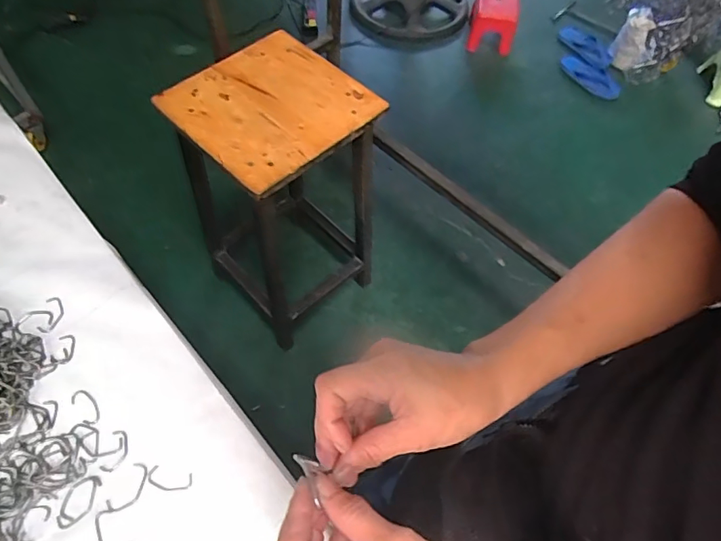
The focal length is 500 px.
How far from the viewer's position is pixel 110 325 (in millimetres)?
467

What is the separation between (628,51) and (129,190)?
6.261 feet

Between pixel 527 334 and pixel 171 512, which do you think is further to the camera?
pixel 171 512

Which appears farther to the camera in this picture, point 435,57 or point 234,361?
point 435,57

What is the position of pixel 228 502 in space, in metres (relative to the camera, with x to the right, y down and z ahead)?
(-0.107, 0.186, 0.399)

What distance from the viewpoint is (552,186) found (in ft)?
5.92

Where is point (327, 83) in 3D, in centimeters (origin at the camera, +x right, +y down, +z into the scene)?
(-6.0, -33.9, 90.7)

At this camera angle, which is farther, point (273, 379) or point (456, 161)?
point (456, 161)

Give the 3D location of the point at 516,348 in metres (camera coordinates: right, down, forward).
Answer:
(0.095, 0.048, 0.309)

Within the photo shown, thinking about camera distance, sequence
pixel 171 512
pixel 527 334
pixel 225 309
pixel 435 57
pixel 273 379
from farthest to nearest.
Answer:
pixel 435 57 > pixel 225 309 > pixel 273 379 > pixel 171 512 > pixel 527 334

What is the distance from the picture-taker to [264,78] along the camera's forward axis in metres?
0.91

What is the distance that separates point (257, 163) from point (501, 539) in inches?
24.81

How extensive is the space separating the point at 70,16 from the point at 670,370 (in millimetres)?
2108

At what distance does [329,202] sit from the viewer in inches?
61.58

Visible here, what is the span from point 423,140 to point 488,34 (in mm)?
487

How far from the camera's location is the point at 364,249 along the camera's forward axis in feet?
4.19

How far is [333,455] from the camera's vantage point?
29.4cm

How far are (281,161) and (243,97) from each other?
0.17 metres

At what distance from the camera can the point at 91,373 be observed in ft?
1.46

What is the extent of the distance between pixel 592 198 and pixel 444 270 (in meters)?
0.70

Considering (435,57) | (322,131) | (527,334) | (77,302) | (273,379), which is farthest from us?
(435,57)

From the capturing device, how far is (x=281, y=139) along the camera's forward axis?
2.714 feet

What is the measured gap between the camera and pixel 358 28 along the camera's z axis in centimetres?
202.5
